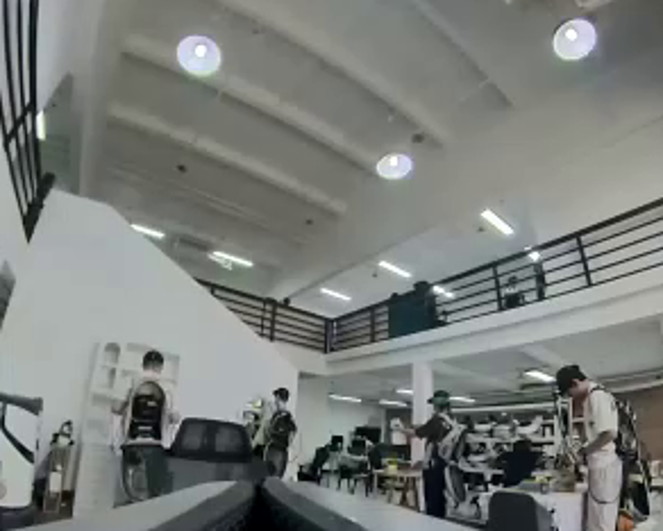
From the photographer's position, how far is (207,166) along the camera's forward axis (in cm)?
763.2

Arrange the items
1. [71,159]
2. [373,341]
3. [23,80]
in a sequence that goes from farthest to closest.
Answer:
[373,341] → [71,159] → [23,80]

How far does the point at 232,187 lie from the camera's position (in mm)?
8253

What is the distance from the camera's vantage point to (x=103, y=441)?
120.78 inches

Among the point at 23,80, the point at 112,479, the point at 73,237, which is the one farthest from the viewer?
the point at 73,237

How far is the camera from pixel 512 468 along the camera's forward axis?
3.847 m

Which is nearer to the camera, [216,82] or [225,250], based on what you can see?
[216,82]

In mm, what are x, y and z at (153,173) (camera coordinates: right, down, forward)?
(-4281, -2381, 7644)

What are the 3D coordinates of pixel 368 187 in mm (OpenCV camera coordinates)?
(953, -1957, 8686)

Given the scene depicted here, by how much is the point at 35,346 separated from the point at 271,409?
10.801 ft

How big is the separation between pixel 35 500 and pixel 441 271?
1054.5 cm

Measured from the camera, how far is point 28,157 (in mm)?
3150

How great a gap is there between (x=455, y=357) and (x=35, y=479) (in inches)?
248.67

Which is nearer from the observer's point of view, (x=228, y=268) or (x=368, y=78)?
(x=368, y=78)

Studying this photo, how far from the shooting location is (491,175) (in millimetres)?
6873

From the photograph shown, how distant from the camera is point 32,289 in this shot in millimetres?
3366

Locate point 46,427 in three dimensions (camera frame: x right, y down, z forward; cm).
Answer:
(-331.4, 187.6, 287.6)

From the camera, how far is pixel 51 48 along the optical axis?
111.70 inches

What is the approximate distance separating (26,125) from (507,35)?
6.726 meters

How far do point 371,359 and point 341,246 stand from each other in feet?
11.492

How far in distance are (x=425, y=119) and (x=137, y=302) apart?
6091 millimetres

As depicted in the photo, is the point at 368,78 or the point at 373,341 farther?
the point at 373,341

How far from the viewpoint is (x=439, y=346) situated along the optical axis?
5.933 meters
